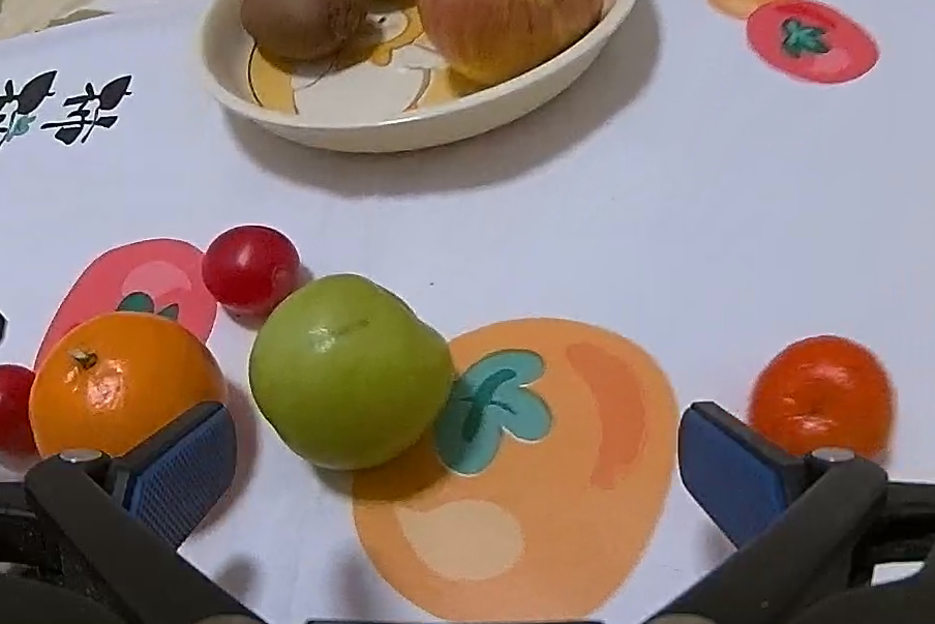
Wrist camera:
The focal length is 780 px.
Suppose wrapping paper unrolled sideways across the frame reached the orange seen at <119, 384> first and the small tangerine seen at <818, 394> second. Which edge, right or left, did it start at? Left
If a laser dot intended for the green apple fell on the orange seen at <119, 384>, would the dot be off to the left or right of where it should be? Left
In the camera image, which one lacks the other on its right side: the green apple or the small tangerine seen at <818, 394>? The small tangerine
